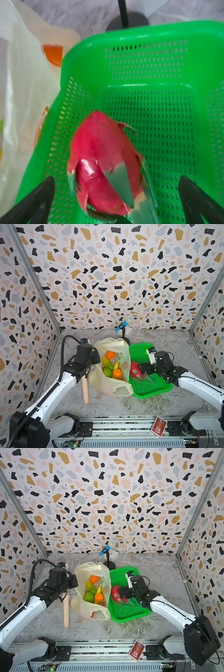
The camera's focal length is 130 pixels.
Am I, at my fingertips, closer than 10 centimetres to the red-pink dragon fruit at pixel [103, 154]? yes
